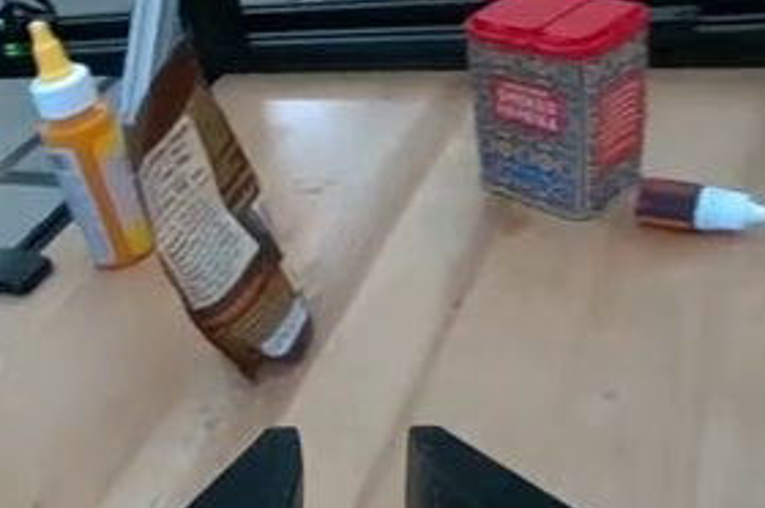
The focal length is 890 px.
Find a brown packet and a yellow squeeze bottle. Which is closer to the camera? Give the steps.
Brown packet: at (219, 252), depth ≈ 32.4 cm
Yellow squeeze bottle: at (80, 127), depth ≈ 39.8 cm
Depths: 32.4 < 39.8
Closer to the camera: brown packet
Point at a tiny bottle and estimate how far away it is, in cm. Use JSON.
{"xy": [681, 206], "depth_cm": 35.4}
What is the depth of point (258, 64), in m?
0.594
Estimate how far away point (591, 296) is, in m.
0.345
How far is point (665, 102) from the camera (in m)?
0.447
